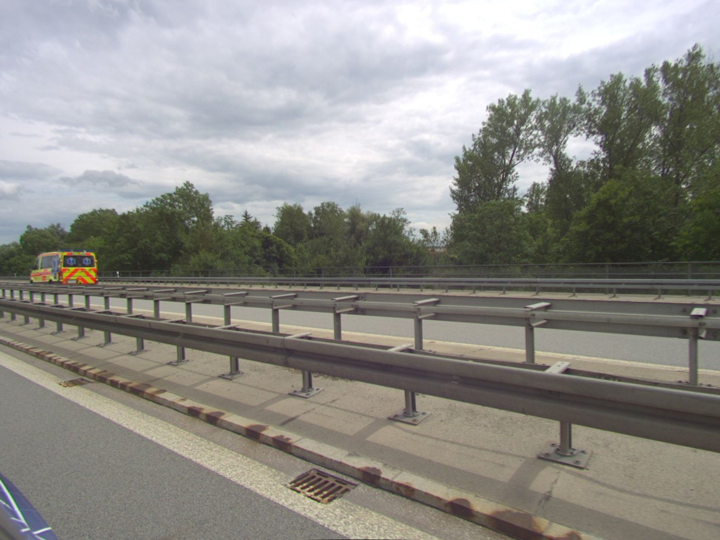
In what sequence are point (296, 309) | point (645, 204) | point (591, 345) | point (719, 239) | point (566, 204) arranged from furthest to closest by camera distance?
point (566, 204) > point (645, 204) > point (719, 239) > point (296, 309) > point (591, 345)

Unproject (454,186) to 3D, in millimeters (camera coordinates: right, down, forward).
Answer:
(11080, -9583, 52630)

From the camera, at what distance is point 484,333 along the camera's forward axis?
7625mm

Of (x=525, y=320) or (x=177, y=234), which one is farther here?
(x=177, y=234)

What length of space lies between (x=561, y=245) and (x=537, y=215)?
11.7ft

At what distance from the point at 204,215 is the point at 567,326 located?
3075 inches

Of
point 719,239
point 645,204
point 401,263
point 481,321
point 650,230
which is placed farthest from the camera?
point 401,263

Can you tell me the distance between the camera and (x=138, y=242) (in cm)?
6900

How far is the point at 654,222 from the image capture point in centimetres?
3256

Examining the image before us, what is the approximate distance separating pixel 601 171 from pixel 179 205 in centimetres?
6321

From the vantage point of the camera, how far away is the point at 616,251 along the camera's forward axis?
34.0 metres

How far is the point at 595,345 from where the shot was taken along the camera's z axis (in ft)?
20.3

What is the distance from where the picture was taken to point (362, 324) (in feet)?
29.7

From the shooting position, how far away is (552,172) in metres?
53.4

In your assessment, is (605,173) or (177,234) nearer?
(605,173)

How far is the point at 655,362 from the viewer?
16.2 ft

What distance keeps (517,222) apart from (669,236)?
11.0m

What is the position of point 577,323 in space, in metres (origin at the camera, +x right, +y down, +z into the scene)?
(2.21, 0.53, 4.55)

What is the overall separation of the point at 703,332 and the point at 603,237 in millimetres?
33211

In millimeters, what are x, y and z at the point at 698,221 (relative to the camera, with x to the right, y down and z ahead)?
(24314, -3383, 32180)

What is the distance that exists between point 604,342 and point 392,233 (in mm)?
63400

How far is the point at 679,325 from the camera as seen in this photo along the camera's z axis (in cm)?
388

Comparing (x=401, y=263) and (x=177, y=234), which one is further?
(x=401, y=263)
